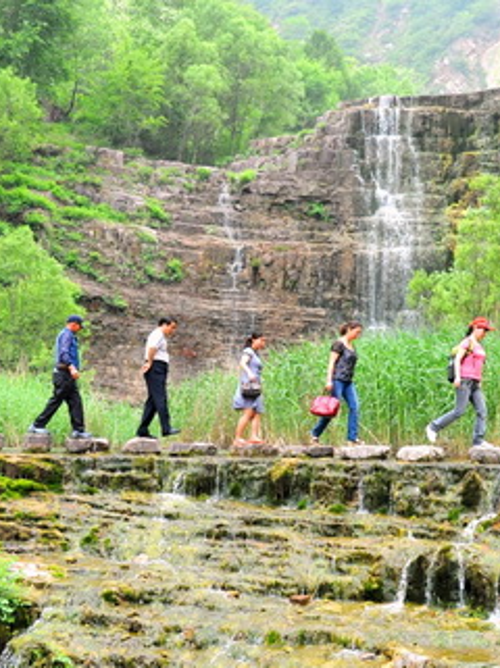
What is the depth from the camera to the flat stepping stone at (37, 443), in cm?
1117.2
